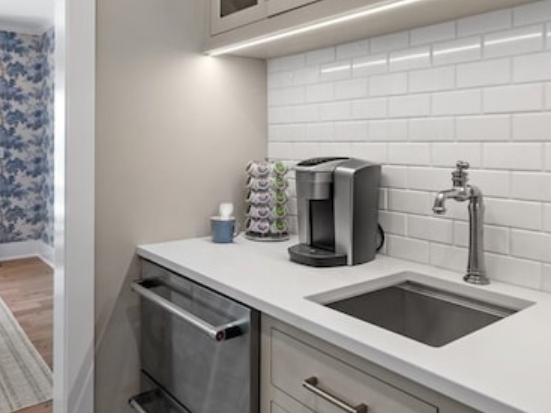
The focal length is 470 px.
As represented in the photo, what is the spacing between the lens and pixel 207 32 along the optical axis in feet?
5.58

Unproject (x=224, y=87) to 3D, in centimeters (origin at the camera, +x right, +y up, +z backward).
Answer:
(-21, 48, -184)

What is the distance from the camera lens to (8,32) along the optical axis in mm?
4742

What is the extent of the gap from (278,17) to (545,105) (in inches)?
30.0

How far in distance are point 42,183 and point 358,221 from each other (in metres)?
4.79

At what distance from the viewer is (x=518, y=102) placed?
1.30m

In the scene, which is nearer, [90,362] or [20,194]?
[90,362]

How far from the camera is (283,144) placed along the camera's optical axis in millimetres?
1967

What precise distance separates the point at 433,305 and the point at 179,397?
797 millimetres

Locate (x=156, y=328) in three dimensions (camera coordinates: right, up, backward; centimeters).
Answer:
(-40, -40, -159)

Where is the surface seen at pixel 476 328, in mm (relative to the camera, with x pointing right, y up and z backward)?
(500, -298, -1319)

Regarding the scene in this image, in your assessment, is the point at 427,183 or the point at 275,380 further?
the point at 427,183

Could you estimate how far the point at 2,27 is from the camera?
15.4 feet

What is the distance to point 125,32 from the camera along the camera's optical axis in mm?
1521

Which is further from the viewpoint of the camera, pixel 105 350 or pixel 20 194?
pixel 20 194

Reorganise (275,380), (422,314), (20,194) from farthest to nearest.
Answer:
(20,194), (422,314), (275,380)

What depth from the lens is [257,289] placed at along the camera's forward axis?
3.99ft

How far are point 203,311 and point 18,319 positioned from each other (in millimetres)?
2689

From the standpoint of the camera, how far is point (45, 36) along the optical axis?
4904 mm

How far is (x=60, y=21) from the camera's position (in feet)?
4.57

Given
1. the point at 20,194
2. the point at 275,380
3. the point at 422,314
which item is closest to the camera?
the point at 275,380

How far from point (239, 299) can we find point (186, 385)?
1.36ft

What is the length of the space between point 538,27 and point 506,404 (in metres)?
0.95
